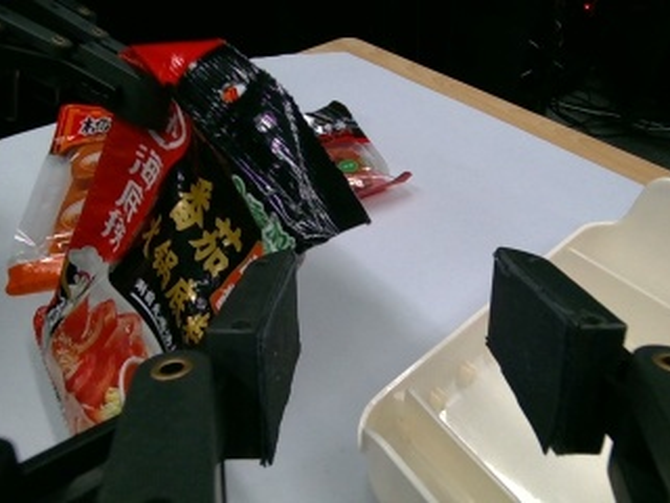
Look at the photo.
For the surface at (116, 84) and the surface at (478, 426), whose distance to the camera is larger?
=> surface at (478, 426)
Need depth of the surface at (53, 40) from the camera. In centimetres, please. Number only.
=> 19.1
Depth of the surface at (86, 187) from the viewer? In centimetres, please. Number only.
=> 39.3
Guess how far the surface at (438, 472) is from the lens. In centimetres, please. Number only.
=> 21.5
